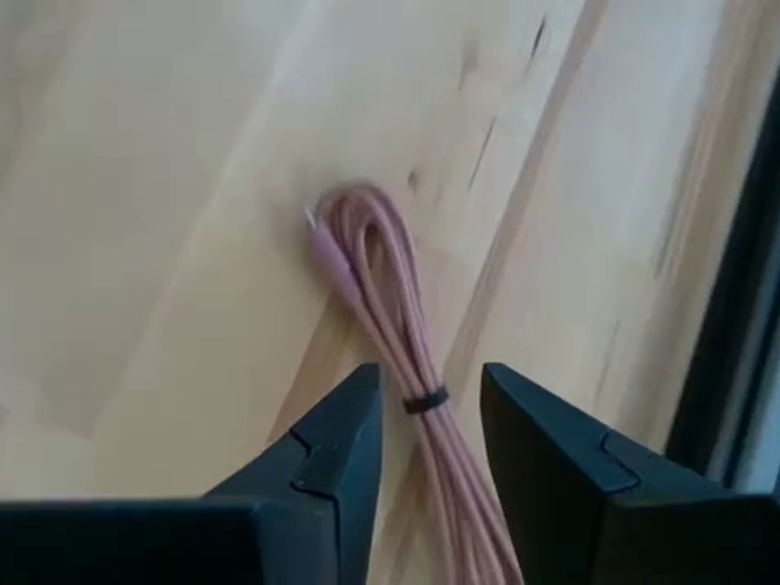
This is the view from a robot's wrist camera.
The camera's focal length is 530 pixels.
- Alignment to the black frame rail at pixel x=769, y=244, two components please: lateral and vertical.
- 13.9 cm to the right and 0.2 cm up
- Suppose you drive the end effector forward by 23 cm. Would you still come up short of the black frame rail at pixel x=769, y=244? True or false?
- false
